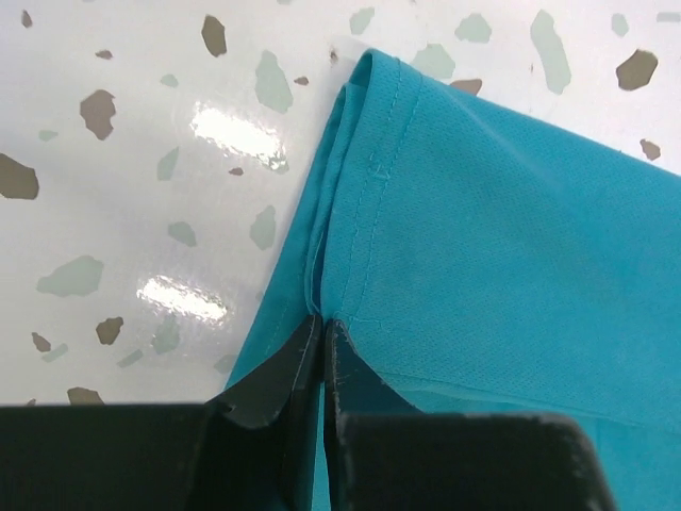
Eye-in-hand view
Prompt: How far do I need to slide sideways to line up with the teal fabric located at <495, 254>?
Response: Right: 6.7 centimetres

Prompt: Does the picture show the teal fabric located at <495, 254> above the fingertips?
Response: Yes

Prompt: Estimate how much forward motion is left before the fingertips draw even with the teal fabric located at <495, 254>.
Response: 3.0 centimetres

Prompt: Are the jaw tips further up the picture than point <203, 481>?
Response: Yes

